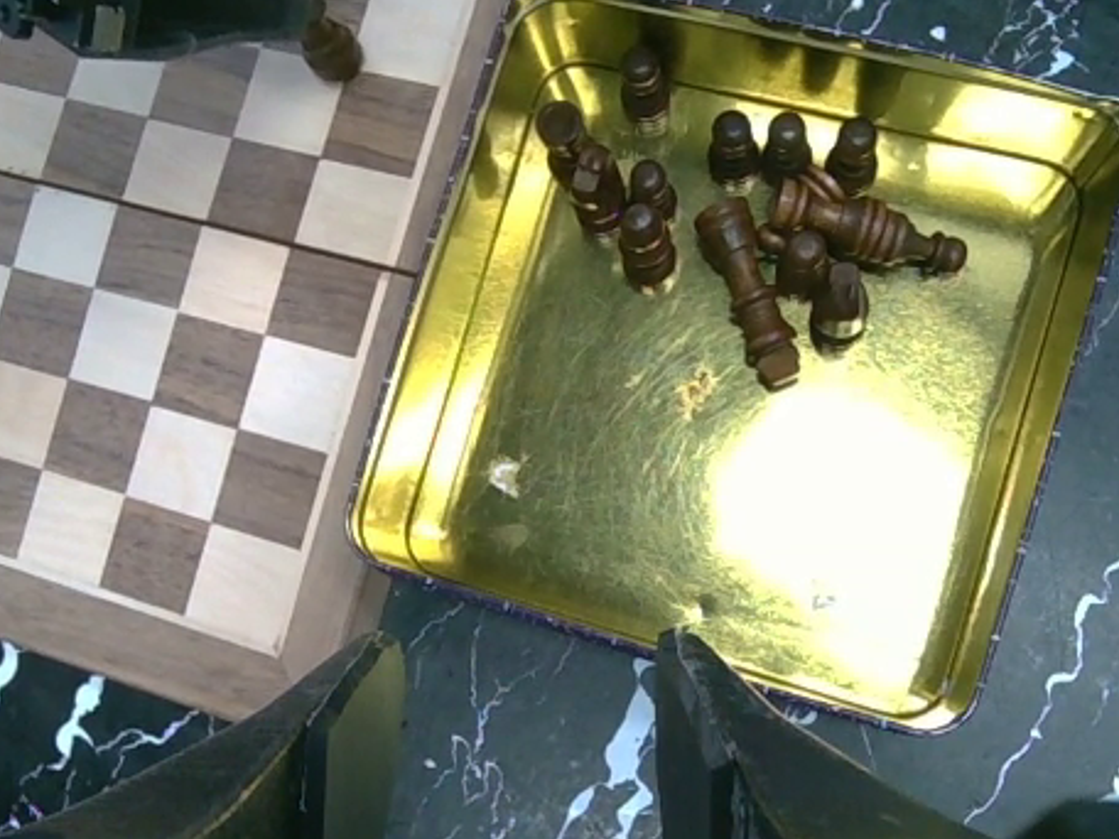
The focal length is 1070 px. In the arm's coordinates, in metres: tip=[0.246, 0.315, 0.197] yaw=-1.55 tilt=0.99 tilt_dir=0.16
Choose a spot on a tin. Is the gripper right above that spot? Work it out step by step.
Tin: pixel (641, 496)
Where the gripper would land: (657, 650)
Error right in the image: about -0.004 m
Error up in the image: about 0.046 m
Image right, in the arm's axes = (cos(yaw), sin(yaw)) = (cos(-1.55), sin(-1.55)) = (0.021, -1.000)
Image up, in the arm's axes = (-sin(yaw), cos(yaw)) = (1.000, 0.021)
Move = error right * image right + error up * image up = -0.004 * (0.021, -1.000) + 0.046 * (1.000, 0.021) = (0.046, 0.005) m
New position = tip + move = (0.246, 0.315) + (0.046, 0.005) = (0.292, 0.320) m
Distance to move = sqrt(0.046^2 + 0.005^2) = 0.046 m
Lined up (within 0.02 m)? 0.046 >= 0.02, so no
